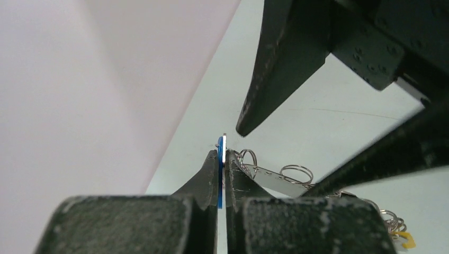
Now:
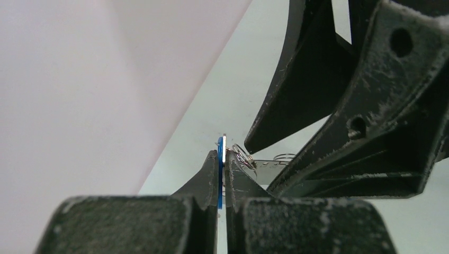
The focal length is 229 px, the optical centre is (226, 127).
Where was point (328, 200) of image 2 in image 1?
on the gripper
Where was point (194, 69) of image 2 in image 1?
[183, 85]
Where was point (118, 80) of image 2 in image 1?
[108, 101]
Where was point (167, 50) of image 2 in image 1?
[154, 68]
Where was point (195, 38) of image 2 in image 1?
[181, 55]
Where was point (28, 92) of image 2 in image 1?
[17, 119]
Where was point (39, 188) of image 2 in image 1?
[31, 216]
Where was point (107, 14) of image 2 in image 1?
[93, 38]
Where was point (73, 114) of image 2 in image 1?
[63, 137]
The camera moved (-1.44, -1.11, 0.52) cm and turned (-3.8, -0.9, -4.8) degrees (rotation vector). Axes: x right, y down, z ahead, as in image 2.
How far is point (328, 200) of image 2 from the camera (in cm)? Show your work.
Match in image 1: it moves with the camera, so can't triangulate
Depth ≈ 3.4 cm
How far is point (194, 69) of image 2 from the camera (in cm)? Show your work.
Match in image 1: (183, 85)
Lens distortion: small
Corrected for the turn = (183, 85) rotated by (3.8, 0.9, 4.8) degrees = (190, 66)
Shift in x = 190 - 194 = -4 px, too small to triangulate
Depth ≈ 72.0 cm
